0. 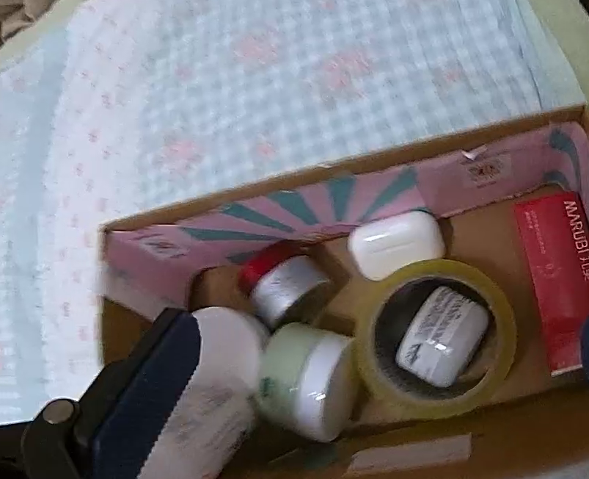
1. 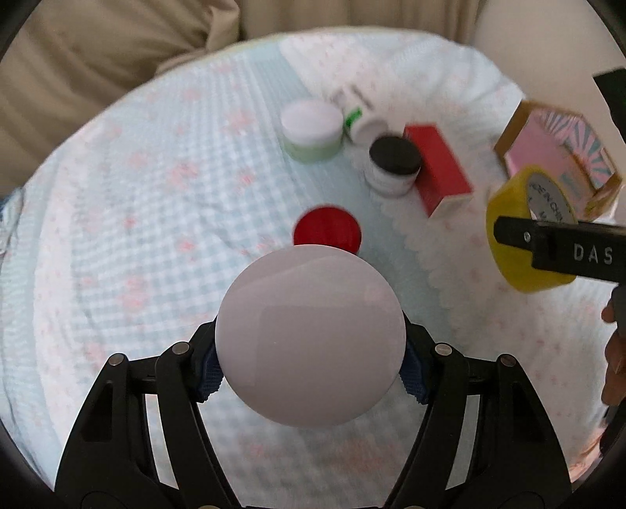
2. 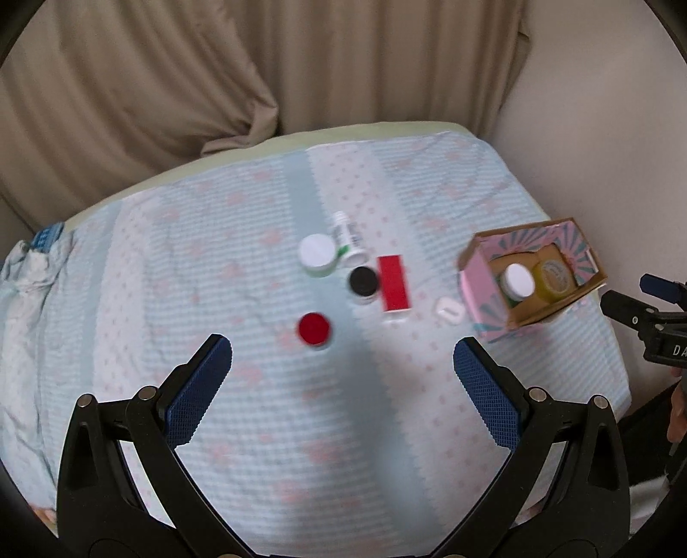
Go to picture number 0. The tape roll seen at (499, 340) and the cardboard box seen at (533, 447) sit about 67 mm from each other.
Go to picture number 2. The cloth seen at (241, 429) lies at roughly 328 mm from the camera.
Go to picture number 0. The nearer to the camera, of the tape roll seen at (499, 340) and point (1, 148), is the tape roll seen at (499, 340).
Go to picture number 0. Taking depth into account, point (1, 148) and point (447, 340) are 666 mm apart.
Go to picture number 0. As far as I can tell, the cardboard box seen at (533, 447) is 174 mm from the camera.
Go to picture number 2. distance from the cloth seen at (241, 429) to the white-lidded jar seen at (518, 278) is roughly 532 mm
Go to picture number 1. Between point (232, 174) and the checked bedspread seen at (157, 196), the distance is 102 mm.
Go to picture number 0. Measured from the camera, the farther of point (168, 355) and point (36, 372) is point (36, 372).
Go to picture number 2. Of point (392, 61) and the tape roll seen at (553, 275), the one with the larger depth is point (392, 61).
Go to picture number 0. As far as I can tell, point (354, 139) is 341 mm from the camera.
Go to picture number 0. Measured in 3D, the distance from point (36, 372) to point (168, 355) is 448 mm.
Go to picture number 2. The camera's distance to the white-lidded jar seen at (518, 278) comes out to 400 mm.
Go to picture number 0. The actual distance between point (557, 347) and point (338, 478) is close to 136 mm.
